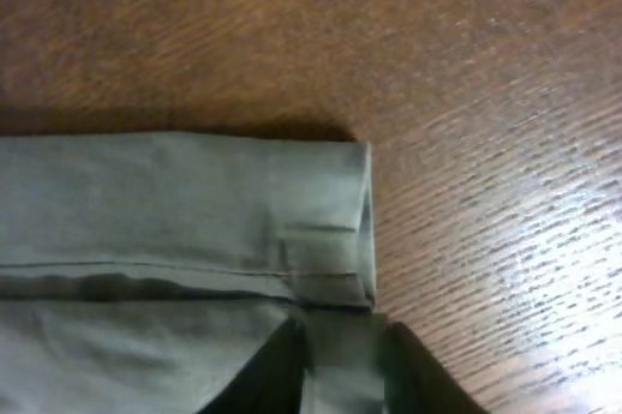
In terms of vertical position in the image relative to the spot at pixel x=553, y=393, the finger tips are further up.
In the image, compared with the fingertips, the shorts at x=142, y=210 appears higher.
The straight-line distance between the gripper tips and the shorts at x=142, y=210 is 5.8 centimeters.
